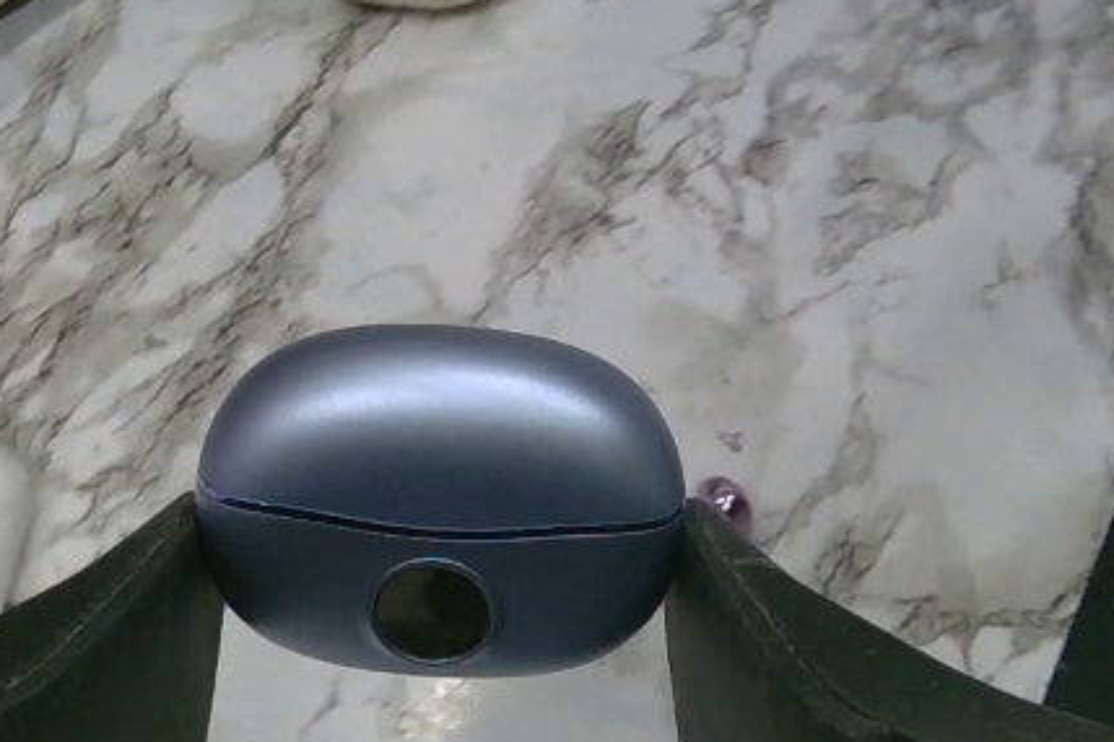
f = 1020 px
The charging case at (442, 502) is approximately 6 cm in width.
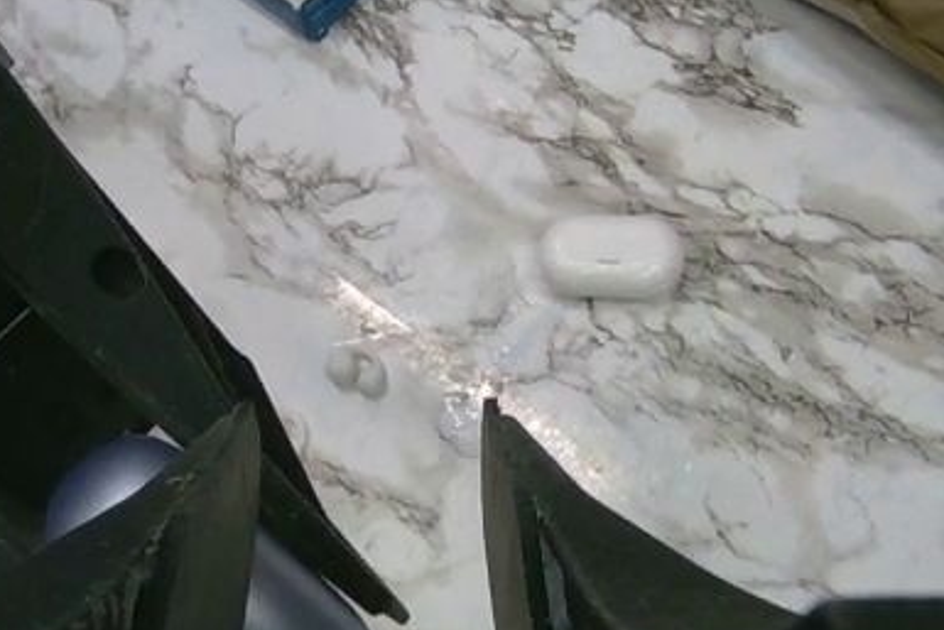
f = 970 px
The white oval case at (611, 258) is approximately 4 cm in width.
